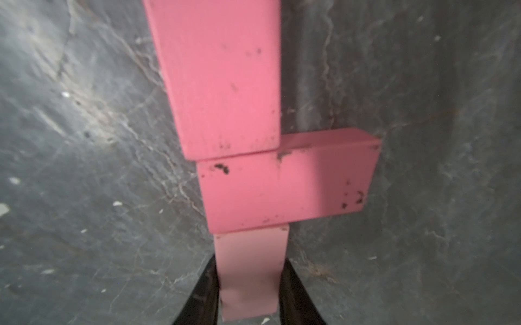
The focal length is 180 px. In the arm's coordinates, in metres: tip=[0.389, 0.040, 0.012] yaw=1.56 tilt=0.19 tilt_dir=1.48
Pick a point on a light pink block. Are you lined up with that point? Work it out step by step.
Light pink block: at (250, 261)
Where the gripper would land: (252, 266)
Offset right in the image ~ -0.002 m
Offset up in the image ~ 0.021 m
Image right, in the arm's axes = (cos(yaw), sin(yaw)) = (cos(1.56), sin(1.56)) = (0.011, 1.000)
Image up, in the arm's axes = (-sin(yaw), cos(yaw)) = (-1.000, 0.011)
Move = offset right * image right + offset up * image up = -0.002 * (0.011, 1.000) + 0.021 * (-1.000, 0.011) = (-0.021, -0.002) m
Goal = tip + move = (0.389, 0.040) + (-0.021, -0.002) = (0.368, 0.038) m
Length of the move = sqrt((-0.021)**2 + (-0.002)**2) = 0.021 m
Lined up (within 0.02 m)? 0.021 >= 0.02, so no
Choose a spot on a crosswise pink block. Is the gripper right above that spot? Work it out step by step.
Crosswise pink block: at (284, 185)
Where the gripper would land: (252, 266)
Offset right in the image ~ 0.008 m
Offset up in the image ~ 0.056 m
Image right, in the arm's axes = (cos(yaw), sin(yaw)) = (cos(1.56), sin(1.56)) = (0.011, 1.000)
Image up, in the arm's axes = (-sin(yaw), cos(yaw)) = (-1.000, 0.011)
Move = offset right * image right + offset up * image up = 0.008 * (0.011, 1.000) + 0.056 * (-1.000, 0.011) = (-0.056, 0.009) m
Goal = tip + move = (0.389, 0.040) + (-0.056, 0.009) = (0.333, 0.049) m
Length of the move = sqrt((-0.056)**2 + 0.009**2) = 0.057 m
Lined up (within 0.02 m)? 0.057 >= 0.02, so no
